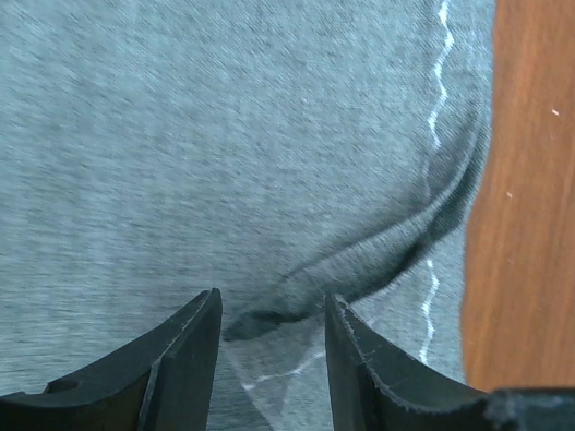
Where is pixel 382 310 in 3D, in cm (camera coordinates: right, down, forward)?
(4.4, 4.4, 19.4)

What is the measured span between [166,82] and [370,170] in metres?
0.092

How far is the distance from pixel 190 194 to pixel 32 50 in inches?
2.88

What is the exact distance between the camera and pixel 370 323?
193 millimetres

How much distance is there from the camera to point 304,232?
0.602 ft

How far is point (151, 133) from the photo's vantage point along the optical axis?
6.45 inches

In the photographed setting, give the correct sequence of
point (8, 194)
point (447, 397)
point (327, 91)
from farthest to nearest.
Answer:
1. point (327, 91)
2. point (8, 194)
3. point (447, 397)

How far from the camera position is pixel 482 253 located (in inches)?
8.45

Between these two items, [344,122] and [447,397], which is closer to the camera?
[447,397]

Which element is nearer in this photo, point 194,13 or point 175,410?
point 175,410

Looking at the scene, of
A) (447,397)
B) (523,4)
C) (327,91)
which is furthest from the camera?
(523,4)

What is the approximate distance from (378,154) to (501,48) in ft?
0.277

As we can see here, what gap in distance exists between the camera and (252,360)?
0.180 m

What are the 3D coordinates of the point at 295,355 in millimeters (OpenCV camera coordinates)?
(3, 62, 185)

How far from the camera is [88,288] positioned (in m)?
0.163

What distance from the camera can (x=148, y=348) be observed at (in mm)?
92

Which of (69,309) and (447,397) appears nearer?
(447,397)

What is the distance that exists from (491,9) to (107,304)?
0.677 feet

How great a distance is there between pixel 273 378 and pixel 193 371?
0.083 meters

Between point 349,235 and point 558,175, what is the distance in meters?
0.124

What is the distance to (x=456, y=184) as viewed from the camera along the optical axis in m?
0.193

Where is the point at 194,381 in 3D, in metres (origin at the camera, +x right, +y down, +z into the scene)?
(-0.024, 0.043, 0.110)

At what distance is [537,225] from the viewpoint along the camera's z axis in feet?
0.729
